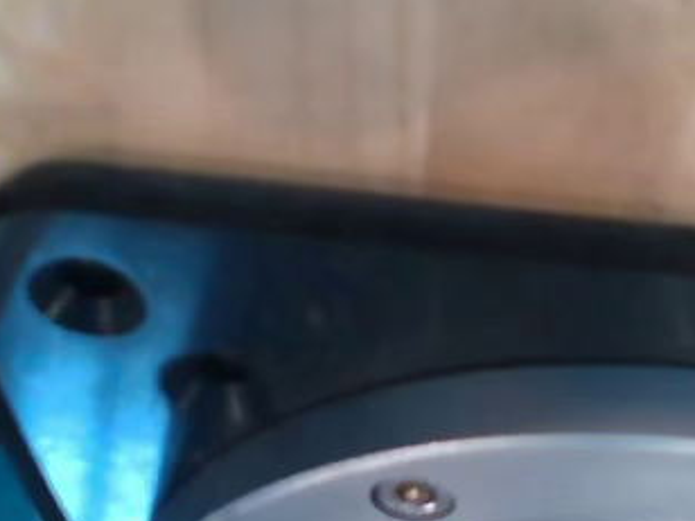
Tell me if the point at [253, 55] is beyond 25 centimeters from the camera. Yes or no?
No
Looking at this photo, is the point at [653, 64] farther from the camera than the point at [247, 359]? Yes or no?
No
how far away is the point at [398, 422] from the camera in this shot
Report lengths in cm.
13.0 centimeters
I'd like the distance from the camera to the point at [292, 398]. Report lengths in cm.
15.2 centimeters
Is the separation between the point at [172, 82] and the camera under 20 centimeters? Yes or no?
Yes
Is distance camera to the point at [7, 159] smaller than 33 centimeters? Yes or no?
Yes
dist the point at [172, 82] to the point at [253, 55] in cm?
0.9 centimeters
